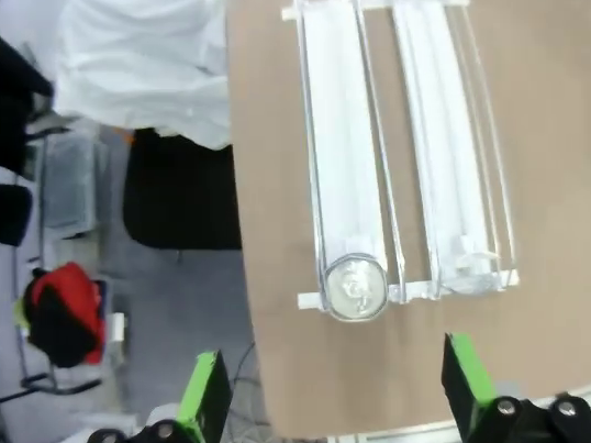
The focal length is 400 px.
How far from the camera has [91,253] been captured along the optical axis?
150.0 cm

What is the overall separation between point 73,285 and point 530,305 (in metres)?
1.366

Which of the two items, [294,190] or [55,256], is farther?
[55,256]

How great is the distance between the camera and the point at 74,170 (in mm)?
1387

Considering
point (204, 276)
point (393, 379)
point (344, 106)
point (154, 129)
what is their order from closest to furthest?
1. point (393, 379)
2. point (344, 106)
3. point (154, 129)
4. point (204, 276)

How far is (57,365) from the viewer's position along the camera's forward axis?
123.1 cm

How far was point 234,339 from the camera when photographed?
53.34 inches

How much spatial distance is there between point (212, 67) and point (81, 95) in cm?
31.6

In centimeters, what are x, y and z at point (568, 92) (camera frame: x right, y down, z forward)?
(34.7, -17.2, 40.8)

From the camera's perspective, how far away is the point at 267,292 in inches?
17.54

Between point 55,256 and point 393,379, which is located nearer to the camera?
point 393,379

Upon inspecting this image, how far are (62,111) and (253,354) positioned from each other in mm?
985

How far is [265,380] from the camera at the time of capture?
43.5 centimetres

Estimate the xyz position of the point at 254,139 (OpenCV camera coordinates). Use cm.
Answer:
(-5.0, -9.9, 46.8)

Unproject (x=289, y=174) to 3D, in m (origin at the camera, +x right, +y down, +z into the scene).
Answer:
(-0.007, -0.055, 0.456)

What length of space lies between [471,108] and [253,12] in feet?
1.026

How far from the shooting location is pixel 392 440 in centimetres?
52.8

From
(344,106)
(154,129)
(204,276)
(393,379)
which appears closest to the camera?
(393,379)

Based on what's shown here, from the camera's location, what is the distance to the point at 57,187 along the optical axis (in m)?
1.395

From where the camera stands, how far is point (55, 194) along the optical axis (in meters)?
1.393

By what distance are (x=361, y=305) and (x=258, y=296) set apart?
0.182 metres

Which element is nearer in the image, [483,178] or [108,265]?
[483,178]

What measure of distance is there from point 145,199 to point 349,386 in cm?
80.8
